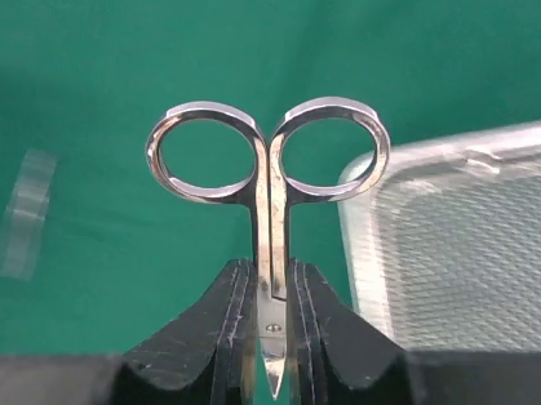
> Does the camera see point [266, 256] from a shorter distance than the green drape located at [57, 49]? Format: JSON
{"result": true}
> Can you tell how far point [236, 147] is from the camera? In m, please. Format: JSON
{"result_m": 0.373}
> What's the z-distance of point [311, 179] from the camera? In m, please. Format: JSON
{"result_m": 0.366}
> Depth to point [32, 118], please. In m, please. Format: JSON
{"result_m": 0.394}
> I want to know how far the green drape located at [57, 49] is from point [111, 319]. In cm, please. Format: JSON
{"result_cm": 21.2}
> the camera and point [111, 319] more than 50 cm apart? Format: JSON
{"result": false}
